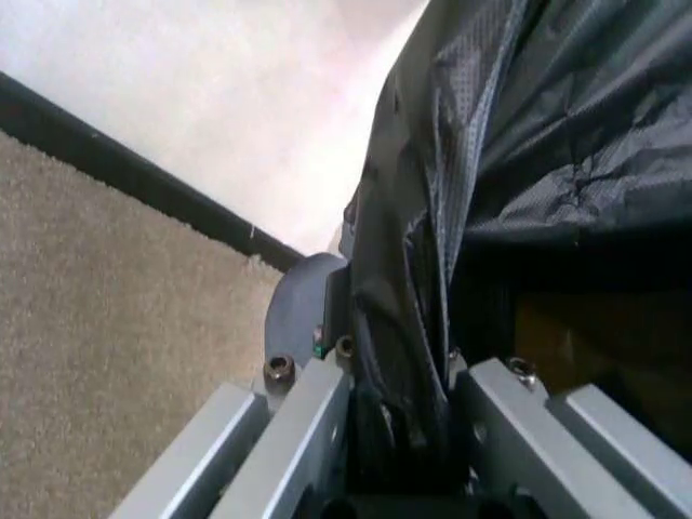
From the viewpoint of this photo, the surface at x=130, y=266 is 41.8 centimetres away.
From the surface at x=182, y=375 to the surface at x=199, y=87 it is 25.8 centimetres.
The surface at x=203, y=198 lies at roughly 48.5 centimetres from the camera.
